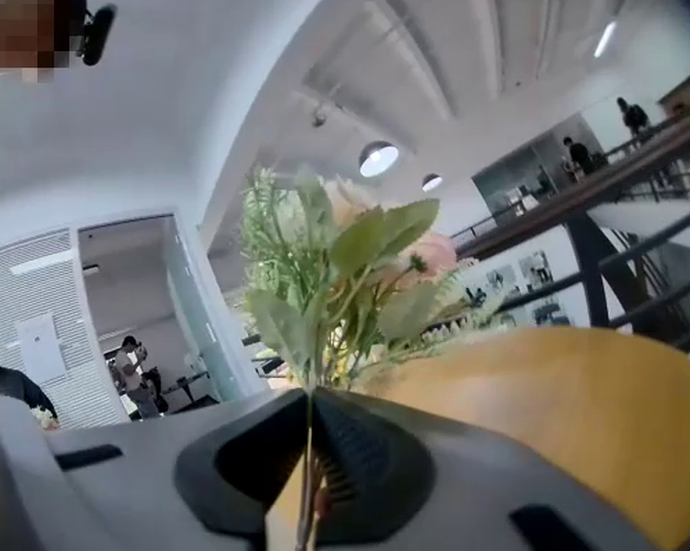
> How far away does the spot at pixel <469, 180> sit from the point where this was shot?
It's 4.97 m away.
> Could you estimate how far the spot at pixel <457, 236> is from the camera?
Roughly 5.54 m.
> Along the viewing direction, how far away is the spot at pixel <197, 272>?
Somewhere near 1.49 m.
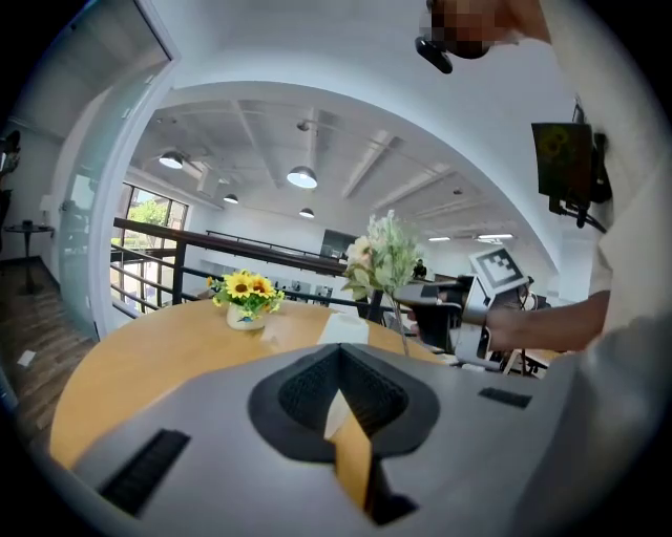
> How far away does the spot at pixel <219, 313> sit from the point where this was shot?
It's 0.46 m away.
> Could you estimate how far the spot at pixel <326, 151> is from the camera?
Roughly 3.59 m.
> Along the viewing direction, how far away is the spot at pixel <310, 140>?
Somewhere near 2.89 m.
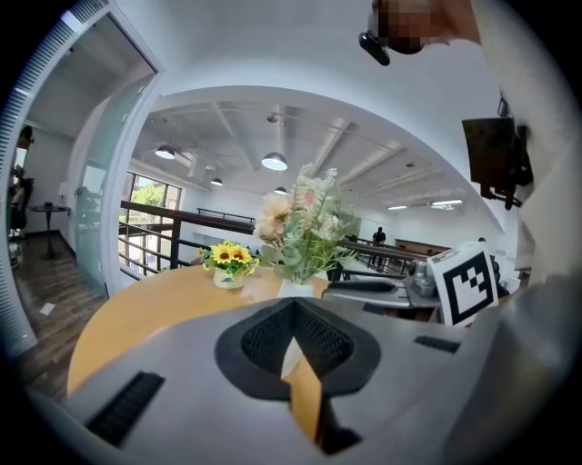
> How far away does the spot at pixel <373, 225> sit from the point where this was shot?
It's 6.15 m away.
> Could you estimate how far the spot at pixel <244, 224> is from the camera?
Roughly 0.94 m.
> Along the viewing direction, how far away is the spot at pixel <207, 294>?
Somewhere near 0.40 m.
